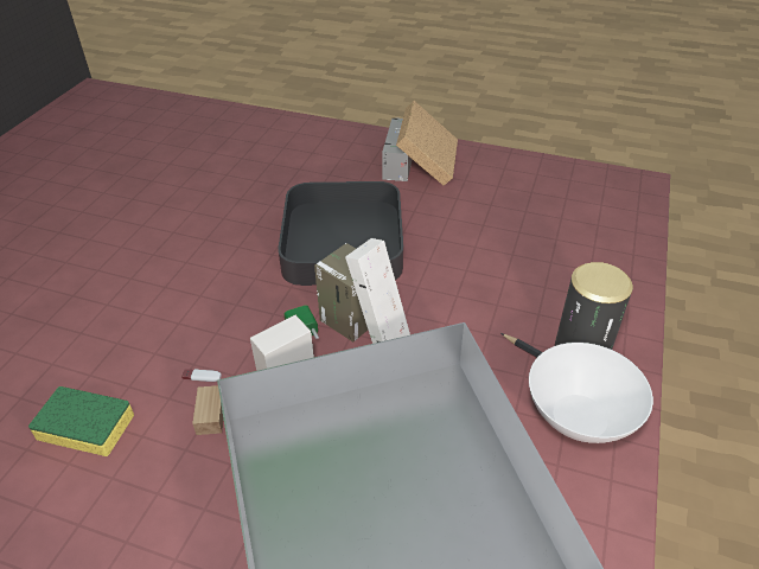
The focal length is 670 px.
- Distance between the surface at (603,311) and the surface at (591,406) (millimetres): 112 mm
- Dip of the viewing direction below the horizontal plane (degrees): 43°
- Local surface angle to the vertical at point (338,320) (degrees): 0°
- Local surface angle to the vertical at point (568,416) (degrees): 90°
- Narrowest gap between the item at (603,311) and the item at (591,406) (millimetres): 6 mm
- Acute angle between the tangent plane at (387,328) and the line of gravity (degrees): 18°
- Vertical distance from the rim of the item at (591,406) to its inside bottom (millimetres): 51 mm
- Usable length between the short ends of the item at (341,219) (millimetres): 185 mm
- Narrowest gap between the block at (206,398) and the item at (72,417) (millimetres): 73 mm
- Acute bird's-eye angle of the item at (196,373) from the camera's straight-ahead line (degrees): 83°
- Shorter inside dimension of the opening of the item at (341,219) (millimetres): 165 mm
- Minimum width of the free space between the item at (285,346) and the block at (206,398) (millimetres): 45 mm
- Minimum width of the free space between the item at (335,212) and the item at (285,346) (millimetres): 122 mm
